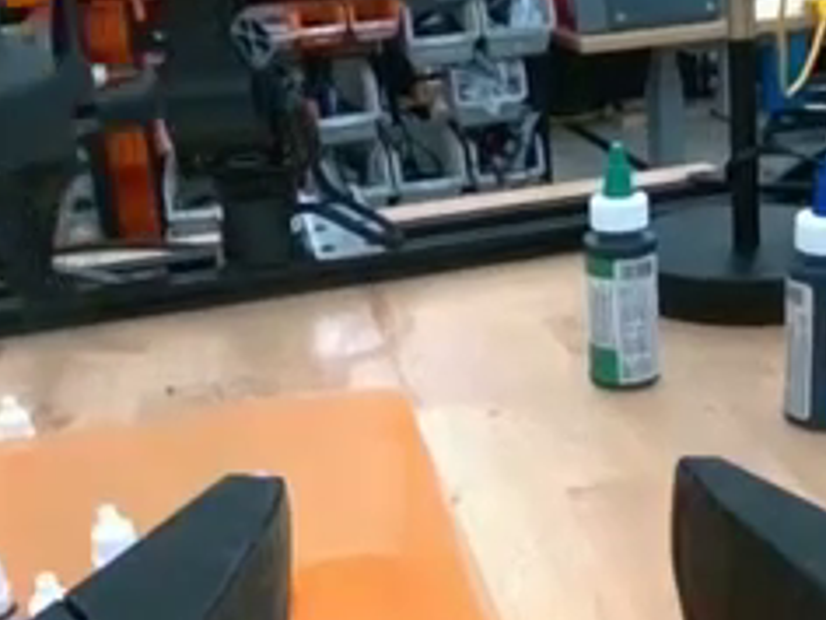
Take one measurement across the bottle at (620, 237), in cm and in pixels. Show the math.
True size ≈ 12.0 cm
Edge pixels: (617, 145), (625, 386)
Apparent size = √((625 - 617)² + (386 - 145)²) = 241 px
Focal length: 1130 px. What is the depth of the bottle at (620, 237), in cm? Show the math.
Distance from the camera = focal length × true size / apparent size = 1130 × 12.0 / 241 = 56.3 cm
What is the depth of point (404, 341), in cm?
66.4
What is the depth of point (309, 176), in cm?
77.2
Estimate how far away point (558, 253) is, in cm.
78.3
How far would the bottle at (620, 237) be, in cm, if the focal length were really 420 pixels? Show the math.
Distance from the camera = focal length × true size / apparent size = 420 × 12.0 / 241 = 20.9 cm
